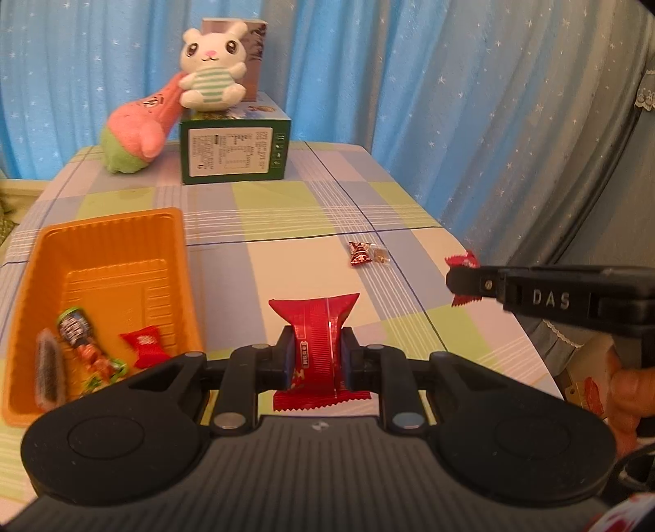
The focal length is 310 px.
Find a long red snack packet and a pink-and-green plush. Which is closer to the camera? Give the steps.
Long red snack packet: at (314, 332), depth ≈ 14.4 cm
Pink-and-green plush: at (138, 131), depth ≈ 46.9 cm
Comparison: 14.4 < 46.9
Answer: long red snack packet
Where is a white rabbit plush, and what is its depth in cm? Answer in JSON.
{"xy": [213, 77], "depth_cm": 44.3}
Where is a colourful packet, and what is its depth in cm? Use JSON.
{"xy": [80, 335], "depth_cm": 24.6}
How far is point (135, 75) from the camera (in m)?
0.646
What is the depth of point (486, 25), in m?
0.576
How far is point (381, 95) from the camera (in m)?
0.775
